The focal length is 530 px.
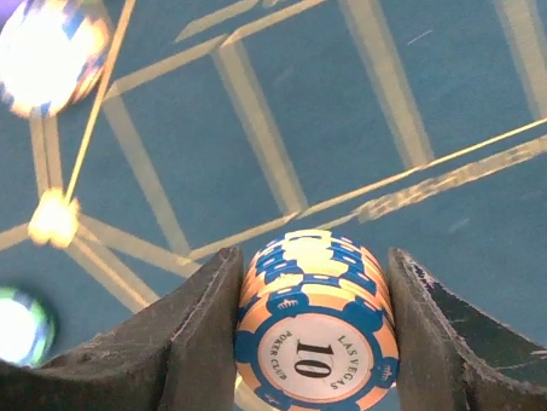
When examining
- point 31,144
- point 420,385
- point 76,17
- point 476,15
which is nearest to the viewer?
point 420,385

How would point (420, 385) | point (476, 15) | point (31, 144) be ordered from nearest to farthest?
1. point (420, 385)
2. point (476, 15)
3. point (31, 144)

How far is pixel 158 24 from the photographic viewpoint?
244 millimetres

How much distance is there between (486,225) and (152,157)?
0.538 feet

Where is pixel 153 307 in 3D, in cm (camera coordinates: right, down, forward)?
(-2.2, 1.9, 10.0)

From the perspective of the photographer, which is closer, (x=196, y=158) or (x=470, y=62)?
(x=470, y=62)

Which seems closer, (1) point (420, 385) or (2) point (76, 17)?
(1) point (420, 385)

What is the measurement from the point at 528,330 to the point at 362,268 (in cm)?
17.9

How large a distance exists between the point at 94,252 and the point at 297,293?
0.188 metres

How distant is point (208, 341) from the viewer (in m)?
0.088

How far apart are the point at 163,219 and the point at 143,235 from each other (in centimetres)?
1.4

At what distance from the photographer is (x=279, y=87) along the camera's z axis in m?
0.243

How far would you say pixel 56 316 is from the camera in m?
0.286

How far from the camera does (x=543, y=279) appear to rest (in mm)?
247

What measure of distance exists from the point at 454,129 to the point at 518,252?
0.224 feet

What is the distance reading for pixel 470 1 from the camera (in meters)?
0.223

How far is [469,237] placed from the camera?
9.73 inches

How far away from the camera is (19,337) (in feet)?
0.906

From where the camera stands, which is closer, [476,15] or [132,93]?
[476,15]

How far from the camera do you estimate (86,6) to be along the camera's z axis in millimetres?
246

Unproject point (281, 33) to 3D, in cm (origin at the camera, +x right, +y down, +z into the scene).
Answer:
(0.4, -7.8, 23.7)

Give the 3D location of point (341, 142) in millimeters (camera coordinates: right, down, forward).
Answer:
(32, -30, 245)

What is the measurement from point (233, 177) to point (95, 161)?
68mm
